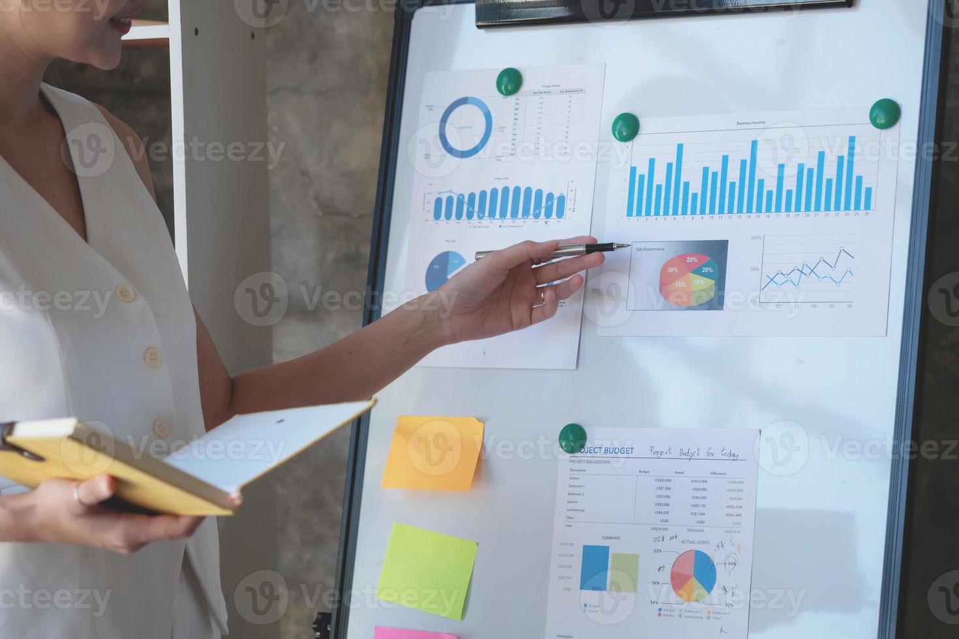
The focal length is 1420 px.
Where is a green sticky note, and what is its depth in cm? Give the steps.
Position in the image: (426, 571)
Endpoints: (387, 555), (469, 586)
Size in pixels = sqrt((469 - 387)^2 + (586 - 555)^2) = 88 px
Physical size: about 8.1 cm
Depth = focal length * physical size / size in pixels = 1420 * 8.1 / 88 = 130.7 cm
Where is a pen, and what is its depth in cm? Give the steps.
Position in the image: (571, 249)
Endpoints: (475, 255), (631, 245)
Size in pixels = sqrt((631 - 475)^2 + (255 - 245)^2) = 156 px
Physical size: about 14.0 cm
Depth = focal length * physical size / size in pixels = 1420 * 14.0 / 156 = 127.4 cm
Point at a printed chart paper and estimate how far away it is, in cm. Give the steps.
Position in the image: (503, 192)
Endpoints: (489, 367), (524, 68)
Size in pixels = sqrt((524 - 489)^2 + (367 - 68)^2) = 301 px
Physical size: about 28.7 cm
Depth = focal length * physical size / size in pixels = 1420 * 28.7 / 301 = 135.4 cm
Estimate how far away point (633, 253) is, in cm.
128.9
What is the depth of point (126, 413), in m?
1.061
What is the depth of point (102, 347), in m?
1.055
